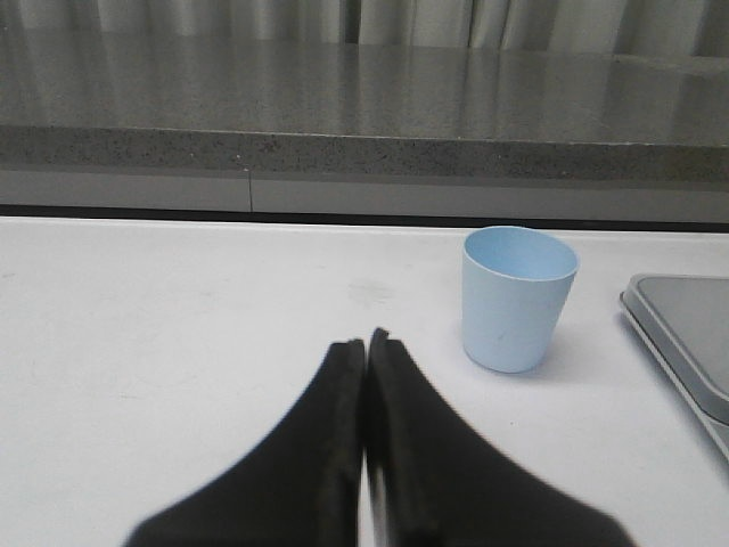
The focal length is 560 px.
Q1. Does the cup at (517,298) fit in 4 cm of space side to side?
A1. no

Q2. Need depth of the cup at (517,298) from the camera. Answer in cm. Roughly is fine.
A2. Looks like 35 cm.

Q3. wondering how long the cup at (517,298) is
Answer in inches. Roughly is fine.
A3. About 4 in, I think.

